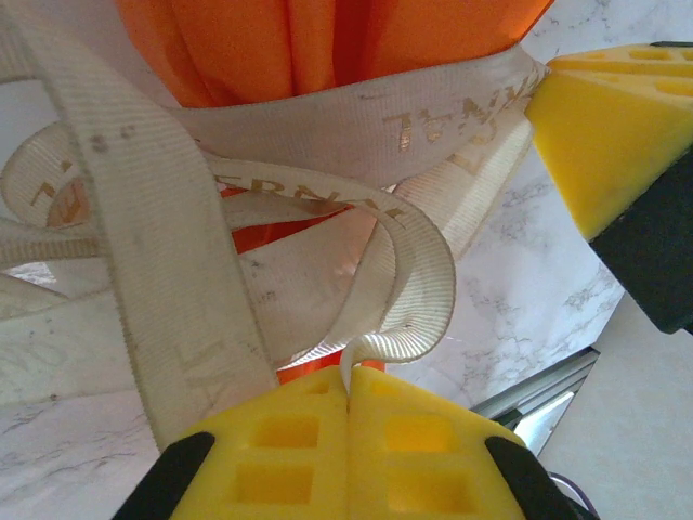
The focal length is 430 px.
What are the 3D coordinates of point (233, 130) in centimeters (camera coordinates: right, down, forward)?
(-2.2, -2.5, 8.2)

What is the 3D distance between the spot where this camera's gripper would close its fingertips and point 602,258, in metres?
0.07

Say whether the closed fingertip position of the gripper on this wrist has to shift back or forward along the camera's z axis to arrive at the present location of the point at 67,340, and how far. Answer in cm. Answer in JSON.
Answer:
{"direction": "forward", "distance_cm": 3.4}

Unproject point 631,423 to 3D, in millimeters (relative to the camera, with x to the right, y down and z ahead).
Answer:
(408, 234, 596)

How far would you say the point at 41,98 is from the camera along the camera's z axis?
105 millimetres

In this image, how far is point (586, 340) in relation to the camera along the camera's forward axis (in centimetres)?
53.4

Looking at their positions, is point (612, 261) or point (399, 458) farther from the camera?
point (612, 261)

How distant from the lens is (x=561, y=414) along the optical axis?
65.9cm

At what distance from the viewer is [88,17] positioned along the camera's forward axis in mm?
103

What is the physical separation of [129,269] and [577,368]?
64.3cm

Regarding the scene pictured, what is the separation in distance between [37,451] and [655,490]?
74.0 cm

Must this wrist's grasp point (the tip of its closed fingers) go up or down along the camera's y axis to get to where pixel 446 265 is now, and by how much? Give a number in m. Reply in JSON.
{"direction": "up", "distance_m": 0.028}

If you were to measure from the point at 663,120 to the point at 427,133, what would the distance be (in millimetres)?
46

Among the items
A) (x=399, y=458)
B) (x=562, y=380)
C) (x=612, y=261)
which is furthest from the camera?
(x=562, y=380)

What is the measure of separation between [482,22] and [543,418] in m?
0.64

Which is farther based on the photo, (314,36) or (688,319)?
(688,319)

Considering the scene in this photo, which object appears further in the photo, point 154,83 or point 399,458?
point 154,83

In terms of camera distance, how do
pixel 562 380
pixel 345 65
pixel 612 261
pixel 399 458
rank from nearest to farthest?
pixel 399 458 < pixel 345 65 < pixel 612 261 < pixel 562 380

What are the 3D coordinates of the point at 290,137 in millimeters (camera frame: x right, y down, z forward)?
(-11, -24, 84)

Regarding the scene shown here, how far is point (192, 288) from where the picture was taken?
75mm

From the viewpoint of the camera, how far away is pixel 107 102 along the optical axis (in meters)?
0.06

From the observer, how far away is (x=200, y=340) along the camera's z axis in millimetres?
78

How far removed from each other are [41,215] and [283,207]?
6.4 cm

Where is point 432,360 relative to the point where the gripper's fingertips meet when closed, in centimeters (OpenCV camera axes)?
(6.2, 4.3, 20.7)

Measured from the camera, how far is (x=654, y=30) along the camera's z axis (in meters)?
0.27

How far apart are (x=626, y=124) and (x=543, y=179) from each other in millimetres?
196

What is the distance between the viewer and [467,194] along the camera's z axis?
0.11 m
